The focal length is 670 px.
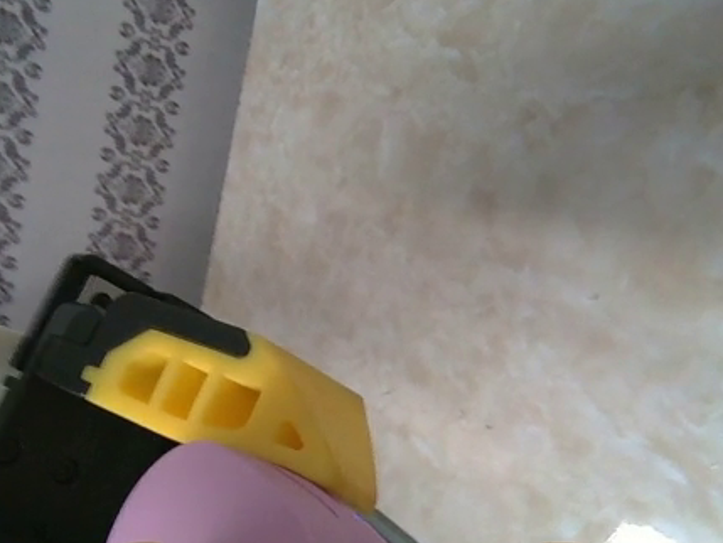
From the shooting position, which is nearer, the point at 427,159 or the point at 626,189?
the point at 626,189

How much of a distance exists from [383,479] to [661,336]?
21.1cm

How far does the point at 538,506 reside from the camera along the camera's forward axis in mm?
336

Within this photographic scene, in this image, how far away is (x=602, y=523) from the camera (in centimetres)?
30.7

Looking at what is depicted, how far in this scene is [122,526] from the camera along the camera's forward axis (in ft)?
0.363

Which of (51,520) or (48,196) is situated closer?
(51,520)

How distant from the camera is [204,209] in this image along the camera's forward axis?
2.402ft

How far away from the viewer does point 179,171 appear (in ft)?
2.323

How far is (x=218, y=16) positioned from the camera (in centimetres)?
70.0

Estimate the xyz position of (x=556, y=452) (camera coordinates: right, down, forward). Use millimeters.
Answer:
(99, 92, 332)

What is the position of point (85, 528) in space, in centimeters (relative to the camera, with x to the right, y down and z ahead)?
(-6.8, 6.3, 15.7)

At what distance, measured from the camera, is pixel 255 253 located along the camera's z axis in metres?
0.604

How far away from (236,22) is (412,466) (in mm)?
513

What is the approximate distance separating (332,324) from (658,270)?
25.2 cm

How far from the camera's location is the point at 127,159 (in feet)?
2.215

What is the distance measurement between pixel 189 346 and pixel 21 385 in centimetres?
5.0

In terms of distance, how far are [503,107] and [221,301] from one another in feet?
1.180

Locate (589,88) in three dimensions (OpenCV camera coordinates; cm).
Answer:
(11.5, -9.2, 34.5)

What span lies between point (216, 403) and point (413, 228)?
1.048 ft

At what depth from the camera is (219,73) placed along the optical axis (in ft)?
2.339

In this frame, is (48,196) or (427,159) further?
(48,196)

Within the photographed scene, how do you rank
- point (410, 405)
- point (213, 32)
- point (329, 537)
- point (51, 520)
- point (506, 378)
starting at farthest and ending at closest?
point (213, 32) > point (410, 405) > point (506, 378) > point (51, 520) > point (329, 537)

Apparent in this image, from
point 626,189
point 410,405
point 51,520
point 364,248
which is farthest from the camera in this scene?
point 364,248
